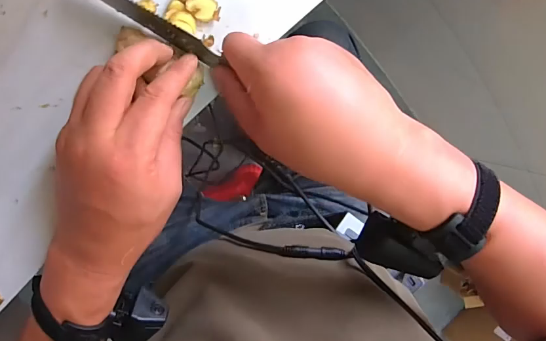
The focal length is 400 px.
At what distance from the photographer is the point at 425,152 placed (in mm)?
232

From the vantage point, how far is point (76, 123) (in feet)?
0.726

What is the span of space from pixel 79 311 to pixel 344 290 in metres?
0.206

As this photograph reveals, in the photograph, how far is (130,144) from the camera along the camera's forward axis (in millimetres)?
214

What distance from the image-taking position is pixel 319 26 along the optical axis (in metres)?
0.594

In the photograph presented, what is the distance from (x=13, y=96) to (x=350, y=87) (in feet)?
0.809

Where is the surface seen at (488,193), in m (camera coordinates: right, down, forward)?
(0.139, 0.015, 0.232)

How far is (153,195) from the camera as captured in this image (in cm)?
23.3

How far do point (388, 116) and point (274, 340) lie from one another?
162mm

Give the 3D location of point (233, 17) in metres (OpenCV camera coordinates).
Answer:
(-0.028, -0.117, 0.294)

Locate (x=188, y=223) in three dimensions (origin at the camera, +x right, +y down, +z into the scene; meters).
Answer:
(-0.111, 0.071, 0.523)

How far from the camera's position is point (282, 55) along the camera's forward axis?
0.237 metres

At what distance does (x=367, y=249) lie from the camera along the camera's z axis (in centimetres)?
27.9

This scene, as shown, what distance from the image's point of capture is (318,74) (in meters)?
0.233

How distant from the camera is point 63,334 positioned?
26.0cm
